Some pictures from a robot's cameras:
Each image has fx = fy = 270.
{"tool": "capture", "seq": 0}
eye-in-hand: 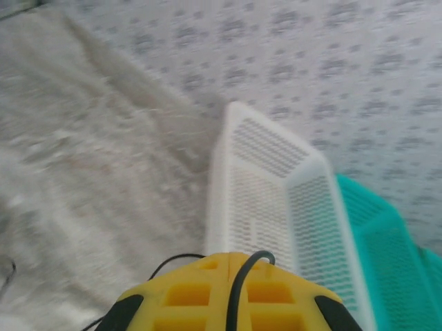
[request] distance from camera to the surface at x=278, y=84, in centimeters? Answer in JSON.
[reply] {"estimate_cm": 51.2}
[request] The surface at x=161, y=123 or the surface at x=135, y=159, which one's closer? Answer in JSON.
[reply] {"estimate": "surface at x=135, y=159"}
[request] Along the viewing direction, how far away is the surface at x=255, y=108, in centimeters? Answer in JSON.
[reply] {"estimate_cm": 55.7}
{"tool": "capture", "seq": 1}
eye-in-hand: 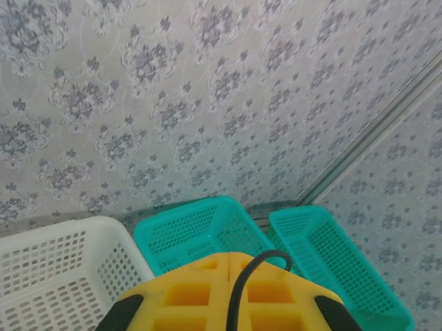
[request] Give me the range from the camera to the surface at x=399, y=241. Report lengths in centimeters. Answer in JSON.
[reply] {"estimate_cm": 65.6}
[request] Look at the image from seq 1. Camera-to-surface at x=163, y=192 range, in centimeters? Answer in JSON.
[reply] {"estimate_cm": 50.6}
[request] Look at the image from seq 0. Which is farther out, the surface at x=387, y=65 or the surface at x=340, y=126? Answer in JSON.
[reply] {"estimate": "surface at x=340, y=126"}
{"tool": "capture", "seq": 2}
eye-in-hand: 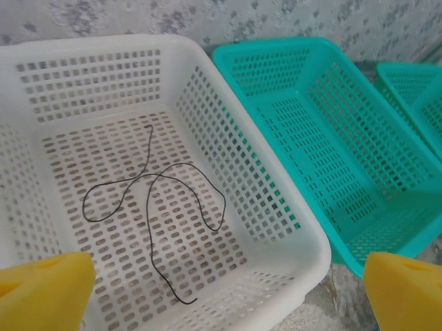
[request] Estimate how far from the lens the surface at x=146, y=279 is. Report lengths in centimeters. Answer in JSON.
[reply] {"estimate_cm": 29.8}
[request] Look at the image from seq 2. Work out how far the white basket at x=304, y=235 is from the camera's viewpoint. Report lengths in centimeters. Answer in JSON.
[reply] {"estimate_cm": 28.6}
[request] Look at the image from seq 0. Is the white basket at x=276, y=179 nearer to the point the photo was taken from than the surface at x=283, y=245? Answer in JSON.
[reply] {"estimate": false}
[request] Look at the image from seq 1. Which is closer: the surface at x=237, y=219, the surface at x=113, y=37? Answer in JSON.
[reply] {"estimate": "surface at x=113, y=37"}
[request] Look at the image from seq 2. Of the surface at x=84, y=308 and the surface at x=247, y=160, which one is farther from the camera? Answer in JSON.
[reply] {"estimate": "surface at x=247, y=160"}
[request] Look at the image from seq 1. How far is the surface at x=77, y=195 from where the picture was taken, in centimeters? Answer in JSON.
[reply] {"estimate_cm": 41.0}
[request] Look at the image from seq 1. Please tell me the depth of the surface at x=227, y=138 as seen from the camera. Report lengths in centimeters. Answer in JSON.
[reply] {"estimate_cm": 47.1}
